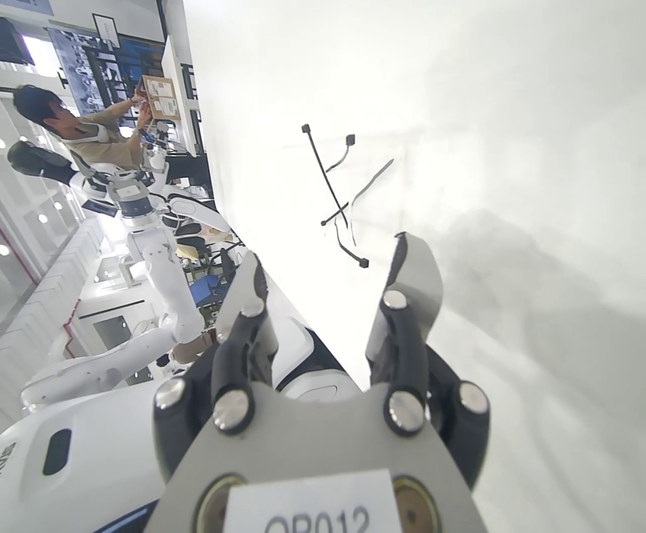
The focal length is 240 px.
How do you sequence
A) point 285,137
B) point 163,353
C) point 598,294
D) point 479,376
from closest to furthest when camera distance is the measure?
point 598,294 < point 479,376 < point 285,137 < point 163,353

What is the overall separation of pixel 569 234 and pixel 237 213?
553 mm

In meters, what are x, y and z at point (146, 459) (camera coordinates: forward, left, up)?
(0.356, 0.293, -0.331)

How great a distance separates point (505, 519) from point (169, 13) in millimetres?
5398

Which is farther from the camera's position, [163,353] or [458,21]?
[163,353]

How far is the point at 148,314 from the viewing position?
4.859 metres

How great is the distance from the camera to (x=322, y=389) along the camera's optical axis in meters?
0.523

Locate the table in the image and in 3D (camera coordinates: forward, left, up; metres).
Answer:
[479, 75], at (0.103, -0.068, 0.081)

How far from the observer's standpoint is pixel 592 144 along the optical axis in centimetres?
8.2

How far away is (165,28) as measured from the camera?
355.4cm

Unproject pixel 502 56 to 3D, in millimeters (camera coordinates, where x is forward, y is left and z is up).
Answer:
(95, -73, 82)

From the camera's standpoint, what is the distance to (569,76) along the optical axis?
0.082 meters

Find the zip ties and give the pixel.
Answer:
(327, 175)

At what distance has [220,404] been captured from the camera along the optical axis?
0.057 metres

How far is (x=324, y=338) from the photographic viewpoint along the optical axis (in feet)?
0.979

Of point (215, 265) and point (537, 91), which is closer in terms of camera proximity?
point (537, 91)

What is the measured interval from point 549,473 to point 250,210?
465 millimetres

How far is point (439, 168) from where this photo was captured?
0.420 ft

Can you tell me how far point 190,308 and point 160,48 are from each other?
484.8 centimetres
